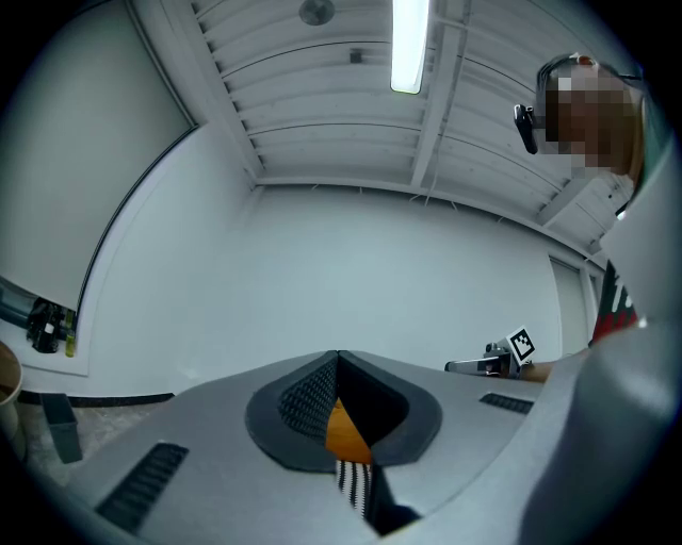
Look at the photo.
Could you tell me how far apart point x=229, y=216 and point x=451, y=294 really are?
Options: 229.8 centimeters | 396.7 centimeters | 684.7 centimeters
229.8 centimeters

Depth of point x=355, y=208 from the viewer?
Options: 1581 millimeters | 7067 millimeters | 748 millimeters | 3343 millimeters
1581 millimeters

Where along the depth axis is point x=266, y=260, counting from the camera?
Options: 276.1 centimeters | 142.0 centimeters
142.0 centimeters

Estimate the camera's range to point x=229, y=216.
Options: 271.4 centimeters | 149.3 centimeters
149.3 centimeters

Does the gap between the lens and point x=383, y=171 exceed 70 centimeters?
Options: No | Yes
Yes

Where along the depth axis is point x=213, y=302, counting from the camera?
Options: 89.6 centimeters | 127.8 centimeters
127.8 centimeters

